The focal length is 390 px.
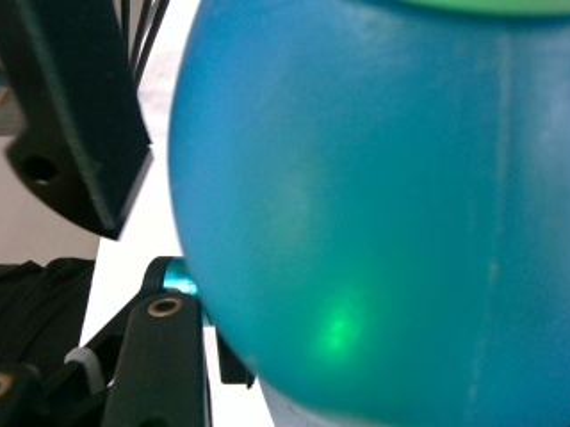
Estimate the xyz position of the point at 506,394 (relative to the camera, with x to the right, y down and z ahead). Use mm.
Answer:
(34, 28, 56)

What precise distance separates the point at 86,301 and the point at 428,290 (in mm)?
405

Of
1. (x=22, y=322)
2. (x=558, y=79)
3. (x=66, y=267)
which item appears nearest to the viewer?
(x=558, y=79)

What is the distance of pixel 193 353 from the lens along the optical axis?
6.4 centimetres

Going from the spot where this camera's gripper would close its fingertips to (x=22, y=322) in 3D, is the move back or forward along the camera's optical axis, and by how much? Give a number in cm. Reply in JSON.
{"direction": "forward", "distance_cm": 25.2}

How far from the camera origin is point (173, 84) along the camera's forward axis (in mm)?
365

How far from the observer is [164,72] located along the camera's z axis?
1.224 feet

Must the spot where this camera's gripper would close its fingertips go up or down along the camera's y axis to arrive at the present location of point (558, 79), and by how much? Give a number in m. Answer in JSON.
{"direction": "up", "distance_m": 0.024}

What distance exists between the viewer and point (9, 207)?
1.113 metres

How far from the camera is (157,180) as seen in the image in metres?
0.304

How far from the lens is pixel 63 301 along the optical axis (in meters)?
0.386

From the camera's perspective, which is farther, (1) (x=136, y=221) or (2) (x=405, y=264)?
(1) (x=136, y=221)

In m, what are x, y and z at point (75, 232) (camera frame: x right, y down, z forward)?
(-0.550, 0.050, 1.060)

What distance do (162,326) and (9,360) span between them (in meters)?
0.361

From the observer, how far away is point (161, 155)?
0.318 m

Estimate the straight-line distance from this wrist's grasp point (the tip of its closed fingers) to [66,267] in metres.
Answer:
0.414

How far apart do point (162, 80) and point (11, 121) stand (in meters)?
1.212

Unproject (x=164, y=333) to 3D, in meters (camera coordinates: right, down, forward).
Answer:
(-0.021, 0.021, 0.069)

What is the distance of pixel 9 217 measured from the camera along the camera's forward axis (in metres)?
1.094

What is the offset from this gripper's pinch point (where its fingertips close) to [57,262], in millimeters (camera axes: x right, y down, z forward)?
(-267, 48, 333)

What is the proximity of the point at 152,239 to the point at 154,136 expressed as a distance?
0.329 feet

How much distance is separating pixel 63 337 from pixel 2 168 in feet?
3.498

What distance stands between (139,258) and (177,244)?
26mm

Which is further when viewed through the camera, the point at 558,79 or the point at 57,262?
the point at 57,262

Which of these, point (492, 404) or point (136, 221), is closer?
point (492, 404)

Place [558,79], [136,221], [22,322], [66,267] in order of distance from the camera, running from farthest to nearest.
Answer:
[66,267], [22,322], [136,221], [558,79]

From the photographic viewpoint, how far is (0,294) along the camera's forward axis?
38.5 cm
